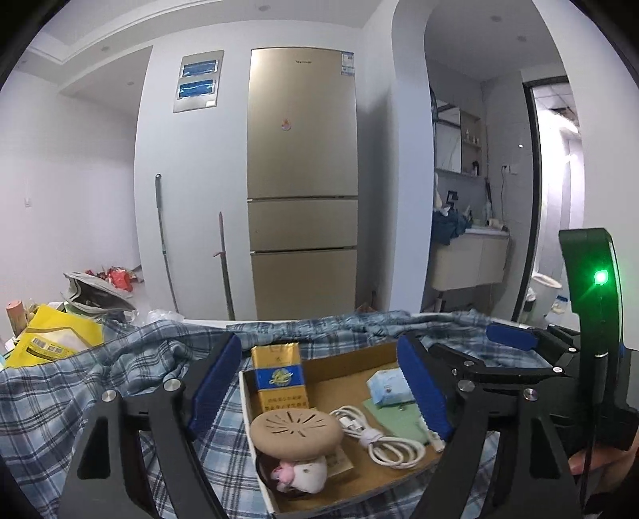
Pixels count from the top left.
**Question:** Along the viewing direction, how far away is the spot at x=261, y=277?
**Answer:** That's 1186 mm.

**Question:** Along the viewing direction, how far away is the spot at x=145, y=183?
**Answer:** That's 1353 mm.

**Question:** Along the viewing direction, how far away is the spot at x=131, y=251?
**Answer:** That's 2624 mm.

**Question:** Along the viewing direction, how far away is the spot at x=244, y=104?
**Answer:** That's 1333 mm.

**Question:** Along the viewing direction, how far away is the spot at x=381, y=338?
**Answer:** That's 421 mm.

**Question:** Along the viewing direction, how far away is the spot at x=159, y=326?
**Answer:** That's 321 mm.

